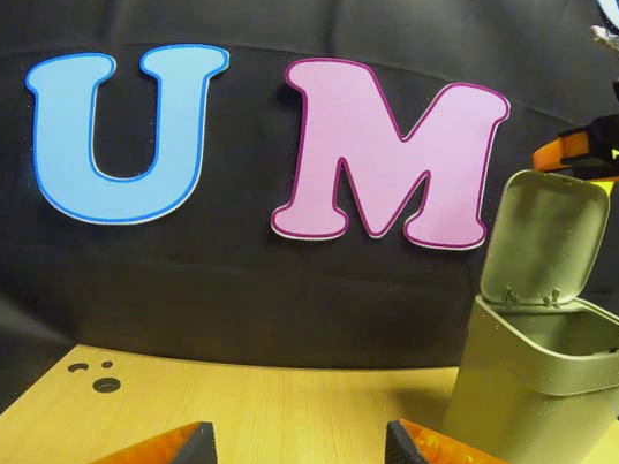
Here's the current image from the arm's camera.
(1) What's the distance from my viewpoint to the point at <361, 307>?
A: 24 in
B: 12 in
C: 49 in
Solution: A
(2) How far away does the point at <249, 396> sit from the point where this was shot?
A: 45 in
B: 22 in
Solution: B
(3) The point at <446, 365> closer than 10 in to the lens?
A: Yes
B: No
Solution: B
